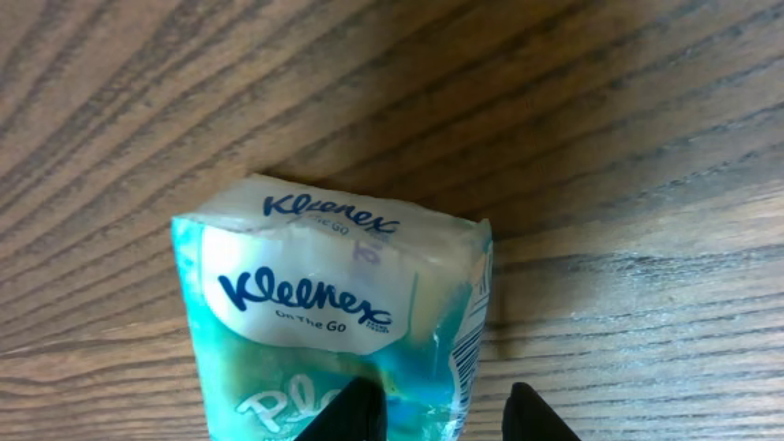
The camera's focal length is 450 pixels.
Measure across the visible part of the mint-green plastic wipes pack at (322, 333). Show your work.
Actual size: about 5.7 cm
Edge pixels: (190, 330), (479, 337)
Size in the image = sqrt((479 - 190)^2 + (337 - 330)^2) = 289 px
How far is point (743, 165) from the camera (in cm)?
7.4
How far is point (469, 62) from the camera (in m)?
0.08
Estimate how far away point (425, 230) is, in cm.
8.4
